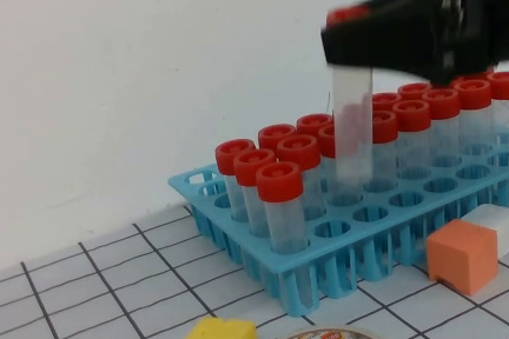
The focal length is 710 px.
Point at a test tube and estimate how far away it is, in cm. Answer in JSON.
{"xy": [414, 113], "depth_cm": 53.4}
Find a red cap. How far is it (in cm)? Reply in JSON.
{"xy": [225, 152], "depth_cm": 52.2}
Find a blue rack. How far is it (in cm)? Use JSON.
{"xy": [358, 240], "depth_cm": 49.1}
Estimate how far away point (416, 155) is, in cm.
55.4
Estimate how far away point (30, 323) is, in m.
0.532
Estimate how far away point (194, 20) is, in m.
0.654
